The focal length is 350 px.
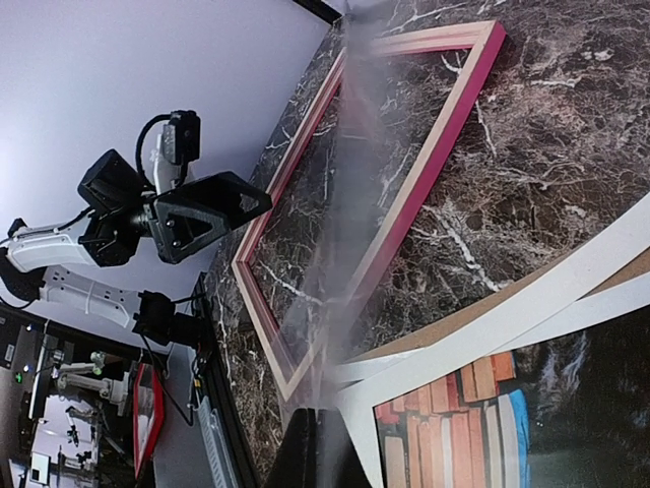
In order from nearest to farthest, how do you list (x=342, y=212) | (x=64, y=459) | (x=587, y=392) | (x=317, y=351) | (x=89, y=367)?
(x=587, y=392)
(x=317, y=351)
(x=342, y=212)
(x=89, y=367)
(x=64, y=459)

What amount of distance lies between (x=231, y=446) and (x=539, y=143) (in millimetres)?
517

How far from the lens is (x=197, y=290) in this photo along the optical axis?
83.4 centimetres

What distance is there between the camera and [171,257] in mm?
327

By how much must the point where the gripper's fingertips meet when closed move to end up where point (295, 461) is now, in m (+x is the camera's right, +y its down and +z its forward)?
(-0.005, -0.006, -0.029)

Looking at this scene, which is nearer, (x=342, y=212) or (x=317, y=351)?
(x=317, y=351)

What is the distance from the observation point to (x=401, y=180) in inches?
13.09

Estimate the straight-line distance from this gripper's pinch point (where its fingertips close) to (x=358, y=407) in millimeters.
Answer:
201

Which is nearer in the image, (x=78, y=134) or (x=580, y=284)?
(x=580, y=284)

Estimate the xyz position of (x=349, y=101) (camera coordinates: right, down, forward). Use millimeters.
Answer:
(49, -206, 469)

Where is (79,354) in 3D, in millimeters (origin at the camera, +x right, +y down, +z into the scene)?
(-974, 451, 1159)

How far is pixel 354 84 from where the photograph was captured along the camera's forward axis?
0.478m

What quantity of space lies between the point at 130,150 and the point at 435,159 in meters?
0.663

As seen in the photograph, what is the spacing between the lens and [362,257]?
0.336 meters

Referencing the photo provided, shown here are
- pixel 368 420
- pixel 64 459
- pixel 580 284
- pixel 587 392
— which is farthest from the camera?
pixel 64 459

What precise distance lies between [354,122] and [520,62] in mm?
239

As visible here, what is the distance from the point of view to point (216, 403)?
0.526 metres

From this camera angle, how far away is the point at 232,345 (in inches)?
21.41

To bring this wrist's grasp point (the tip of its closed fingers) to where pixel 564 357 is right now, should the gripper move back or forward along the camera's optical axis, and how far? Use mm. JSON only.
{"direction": "forward", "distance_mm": 61}

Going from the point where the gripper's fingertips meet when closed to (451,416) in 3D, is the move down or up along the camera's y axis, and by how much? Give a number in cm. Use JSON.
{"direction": "down", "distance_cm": 6.2}

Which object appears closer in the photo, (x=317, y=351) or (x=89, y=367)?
(x=317, y=351)

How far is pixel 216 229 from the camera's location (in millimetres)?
305

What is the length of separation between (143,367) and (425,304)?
3.794 ft

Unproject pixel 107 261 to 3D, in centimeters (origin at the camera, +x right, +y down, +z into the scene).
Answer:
(-28.7, 2.3, 42.0)

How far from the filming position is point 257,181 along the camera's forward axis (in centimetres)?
72.2

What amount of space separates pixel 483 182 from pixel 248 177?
643mm

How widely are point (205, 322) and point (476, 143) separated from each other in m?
0.592
